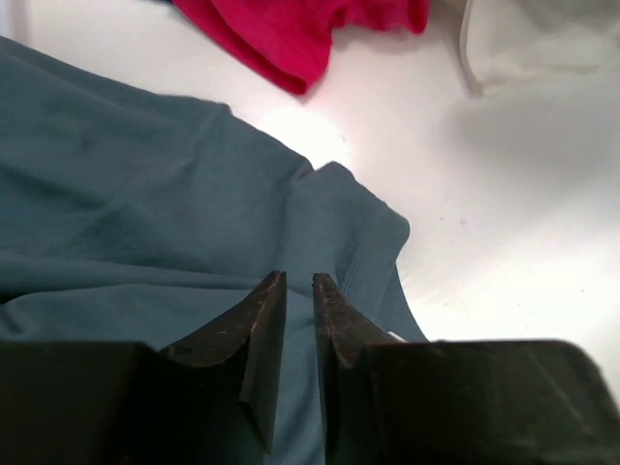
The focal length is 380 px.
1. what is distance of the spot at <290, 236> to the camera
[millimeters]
218 millimeters from the camera.
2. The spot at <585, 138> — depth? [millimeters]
Depth: 286 millimeters.
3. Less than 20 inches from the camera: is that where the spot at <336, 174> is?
Yes
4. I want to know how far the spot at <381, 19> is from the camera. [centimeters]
Approximately 26.1 centimeters.
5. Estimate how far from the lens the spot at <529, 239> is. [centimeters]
That's 26.2 centimeters.
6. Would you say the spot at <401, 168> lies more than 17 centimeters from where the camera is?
Yes
